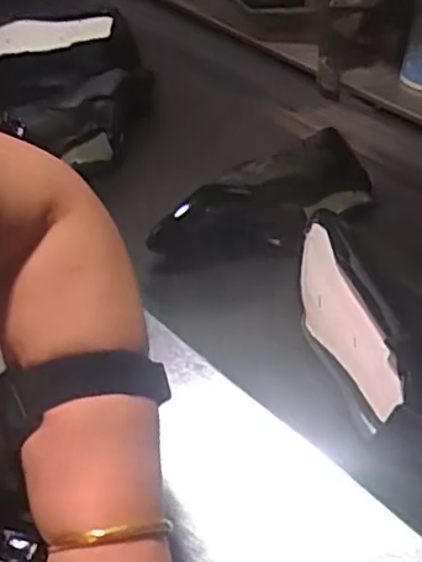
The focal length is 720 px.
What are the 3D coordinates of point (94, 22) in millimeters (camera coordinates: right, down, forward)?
(-143, -318, 883)

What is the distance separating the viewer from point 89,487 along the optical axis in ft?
1.079

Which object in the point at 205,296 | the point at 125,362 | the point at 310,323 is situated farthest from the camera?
the point at 205,296

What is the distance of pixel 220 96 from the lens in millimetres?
1044

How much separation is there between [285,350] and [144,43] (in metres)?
0.655

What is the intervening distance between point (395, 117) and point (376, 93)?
0.061 m

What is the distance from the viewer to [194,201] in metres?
0.772

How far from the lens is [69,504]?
328 millimetres

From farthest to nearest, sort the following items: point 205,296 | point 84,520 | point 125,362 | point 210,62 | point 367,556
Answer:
1. point 210,62
2. point 205,296
3. point 367,556
4. point 125,362
5. point 84,520

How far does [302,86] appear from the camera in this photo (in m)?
0.992

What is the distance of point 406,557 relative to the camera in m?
0.493

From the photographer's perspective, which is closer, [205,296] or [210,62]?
[205,296]

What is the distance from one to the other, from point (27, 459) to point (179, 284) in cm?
41.4

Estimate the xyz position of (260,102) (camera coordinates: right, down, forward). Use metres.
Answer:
(0.070, -0.249, 0.996)

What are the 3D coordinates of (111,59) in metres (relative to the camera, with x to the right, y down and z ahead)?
(-0.125, -0.279, 0.906)

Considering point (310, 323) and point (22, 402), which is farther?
point (310, 323)

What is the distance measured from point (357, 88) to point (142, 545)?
79.0 cm

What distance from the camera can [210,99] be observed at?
1049 millimetres

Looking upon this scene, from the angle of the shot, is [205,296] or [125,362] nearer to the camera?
[125,362]

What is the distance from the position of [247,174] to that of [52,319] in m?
0.455

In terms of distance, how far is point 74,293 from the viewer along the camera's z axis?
13.69 inches

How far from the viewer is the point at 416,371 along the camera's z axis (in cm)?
58.5

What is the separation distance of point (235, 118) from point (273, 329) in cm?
40.4
